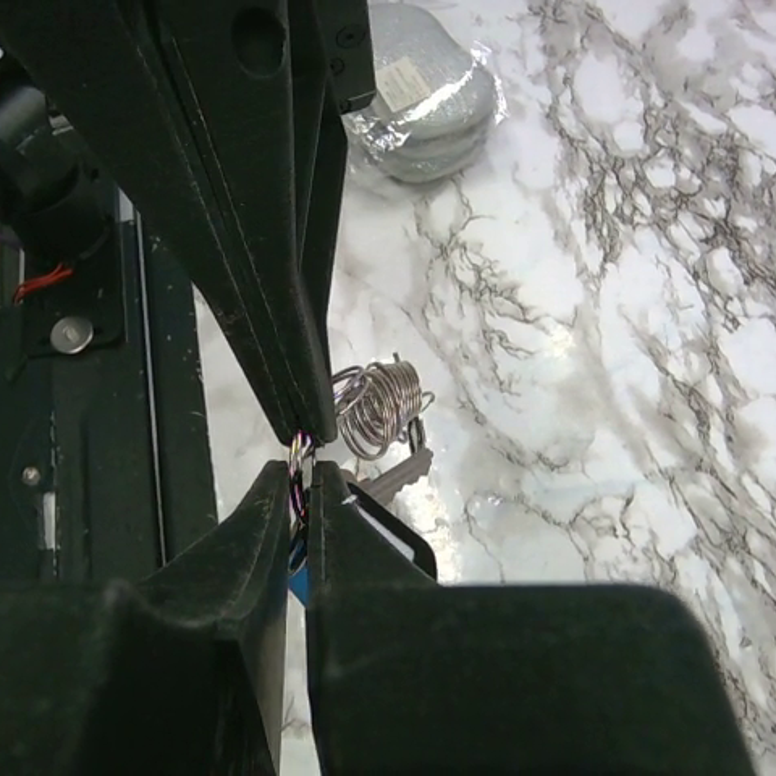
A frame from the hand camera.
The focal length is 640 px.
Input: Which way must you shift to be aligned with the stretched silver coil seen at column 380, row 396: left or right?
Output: right
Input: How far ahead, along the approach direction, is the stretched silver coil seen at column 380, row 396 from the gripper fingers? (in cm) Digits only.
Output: 2.8
